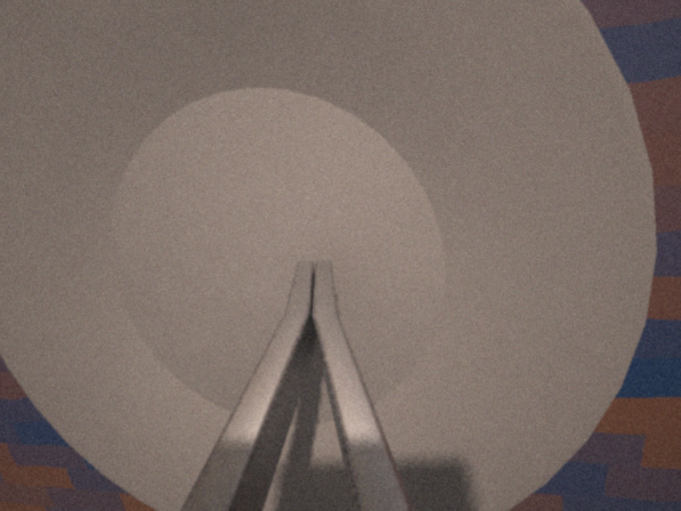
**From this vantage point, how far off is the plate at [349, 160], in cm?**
9.9 centimeters

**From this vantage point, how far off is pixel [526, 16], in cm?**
7.1 centimeters

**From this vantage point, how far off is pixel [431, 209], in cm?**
9.9 centimeters

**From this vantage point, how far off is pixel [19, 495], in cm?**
18.1 centimeters

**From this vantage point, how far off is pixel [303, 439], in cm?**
12.8 centimeters

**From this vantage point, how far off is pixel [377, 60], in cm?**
8.6 centimeters

